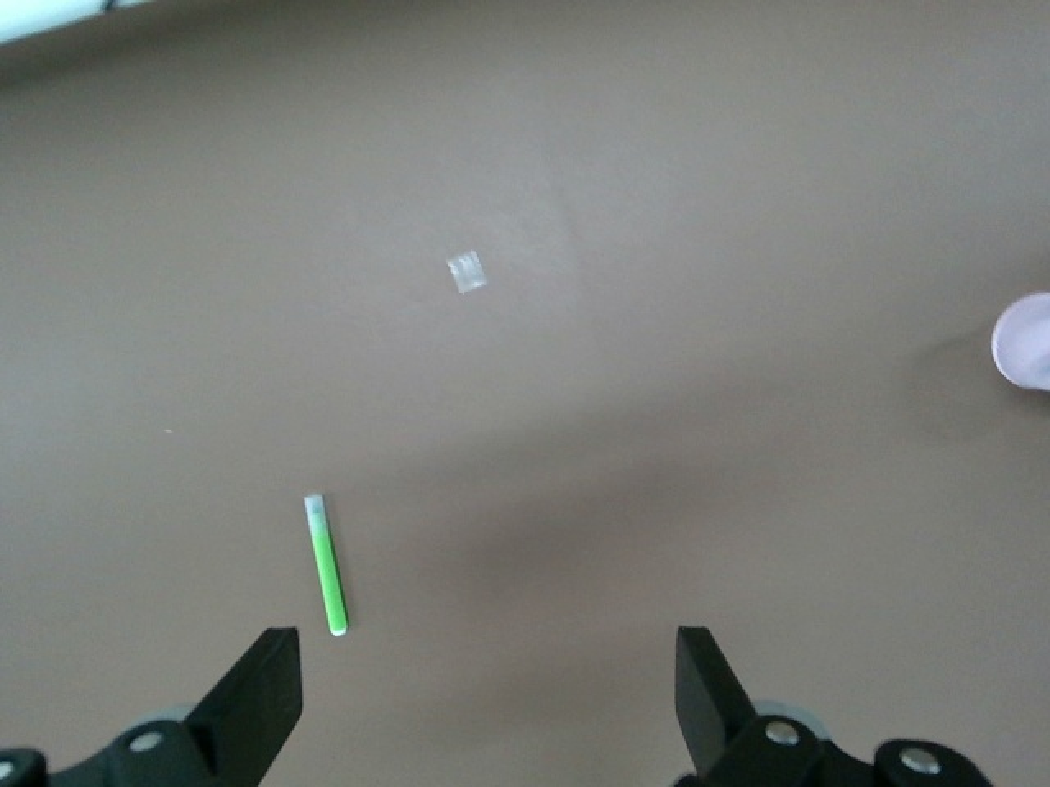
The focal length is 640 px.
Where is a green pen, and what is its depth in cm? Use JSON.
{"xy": [315, 500], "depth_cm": 56.8}
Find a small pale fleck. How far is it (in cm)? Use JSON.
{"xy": [465, 266], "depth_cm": 54.3}
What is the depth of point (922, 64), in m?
0.516
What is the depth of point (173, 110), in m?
0.530
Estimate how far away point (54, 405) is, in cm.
56.4
